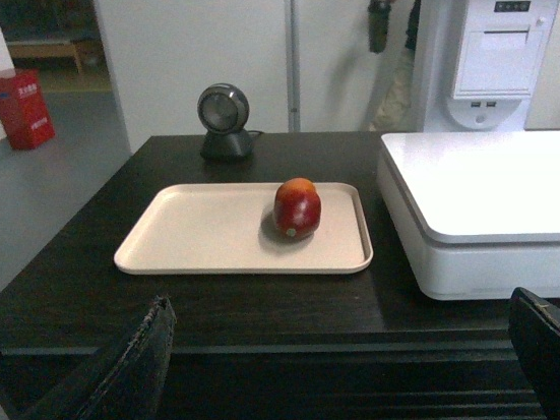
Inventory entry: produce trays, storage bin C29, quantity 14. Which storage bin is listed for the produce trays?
Bin C29
please estimate depth for point (41, 338)
Roughly is fine.
About 404 millimeters.
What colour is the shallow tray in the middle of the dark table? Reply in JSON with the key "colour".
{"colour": "beige"}
Quick one: depth of the dark red mango at (298, 208)? Roughly is fine.
About 495 millimeters.
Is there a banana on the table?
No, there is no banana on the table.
I need to know: is the round black scanner at (224, 121) over 400 millimeters from the camera? Answer yes or no.
Yes.
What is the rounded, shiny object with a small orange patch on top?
A piece of fruit
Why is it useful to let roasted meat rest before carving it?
Resting lets the juices settle back into the meat, so less runs out when it is cut.
